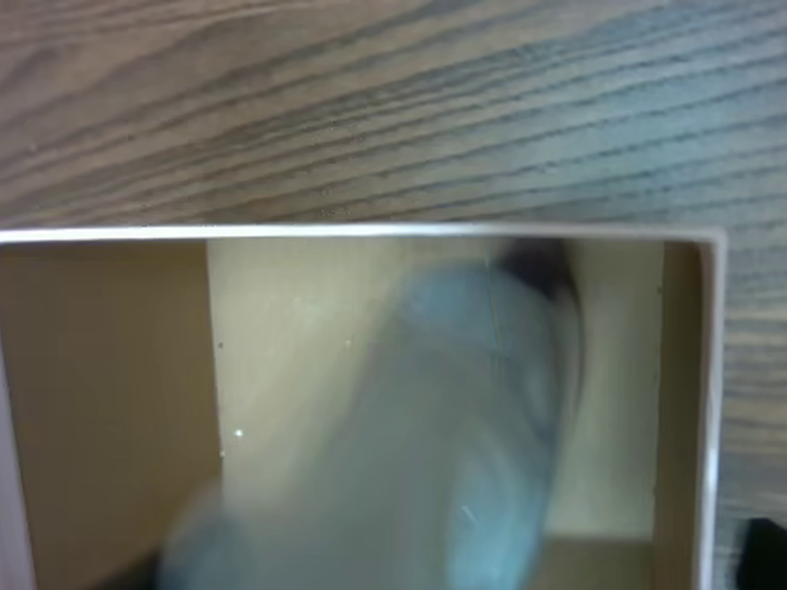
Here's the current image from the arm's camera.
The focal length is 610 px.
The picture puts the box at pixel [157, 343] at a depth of 8.6 inches.
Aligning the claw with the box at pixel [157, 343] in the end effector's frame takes 4.7 inches left and 0.9 inches down.
